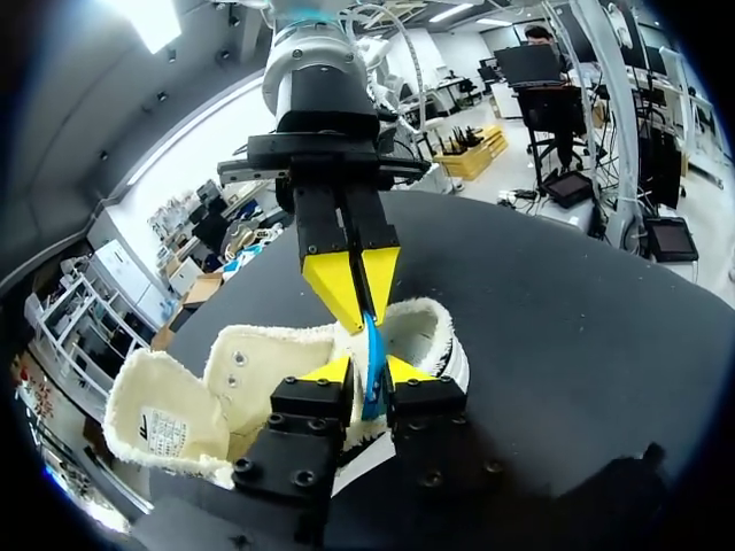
The camera depth at pixel [479, 79] is 440.9 centimetres.
The z-distance from the camera to pixel [543, 248] is 17.9 centimetres.
Of pixel [523, 176] and pixel [358, 226], the one sitting further away is pixel [523, 176].
Measured point to point, pixel [260, 365] and pixel [358, 226] are 9.9 centimetres apart.
The camera sees pixel [464, 249] at a depth of 23.1 centimetres.
Measured from the camera, pixel [260, 365] is 12.4 centimetres away.
The distance separating pixel [543, 248] and pixel [523, 176] is roughly 199.8 centimetres.
Pixel [260, 390] is at a depth of 12.7 centimetres.
